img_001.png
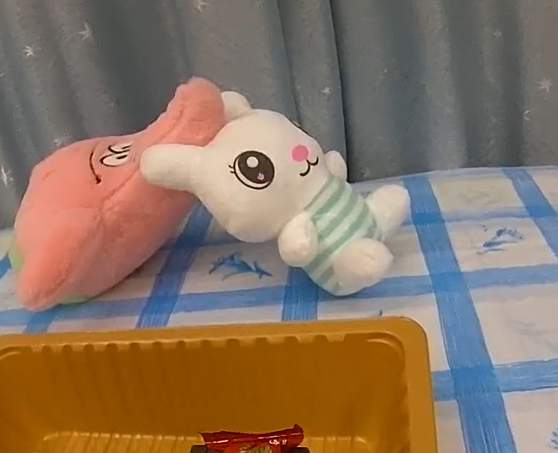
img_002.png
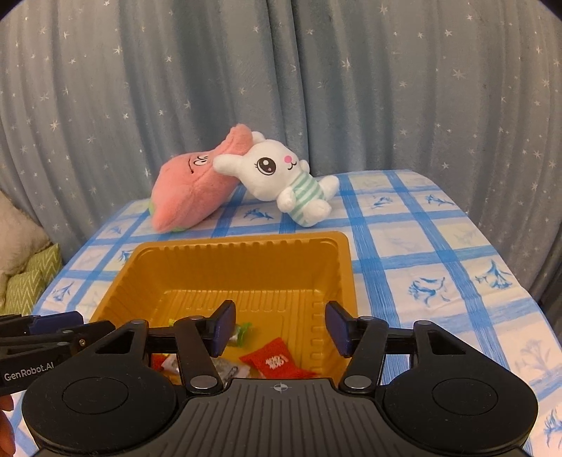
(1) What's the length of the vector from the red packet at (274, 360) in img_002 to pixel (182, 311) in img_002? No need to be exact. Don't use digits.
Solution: Fifteen centimetres.
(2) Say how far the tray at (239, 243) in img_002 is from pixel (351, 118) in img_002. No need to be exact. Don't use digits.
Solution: Forty-one centimetres.
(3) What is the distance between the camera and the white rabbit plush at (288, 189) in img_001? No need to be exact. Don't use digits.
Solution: Thirty-eight centimetres.
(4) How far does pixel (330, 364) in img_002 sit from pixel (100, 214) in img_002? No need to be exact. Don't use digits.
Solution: Ninety centimetres.
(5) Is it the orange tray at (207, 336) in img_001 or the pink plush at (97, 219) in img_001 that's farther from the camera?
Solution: The pink plush.
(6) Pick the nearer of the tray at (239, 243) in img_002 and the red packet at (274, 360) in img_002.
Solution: The red packet.
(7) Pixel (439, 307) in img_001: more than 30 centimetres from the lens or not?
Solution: Yes.
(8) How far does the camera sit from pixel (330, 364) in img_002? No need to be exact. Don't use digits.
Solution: Twenty-one centimetres.
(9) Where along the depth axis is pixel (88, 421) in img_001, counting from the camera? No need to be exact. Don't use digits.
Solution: Thirty-two centimetres.
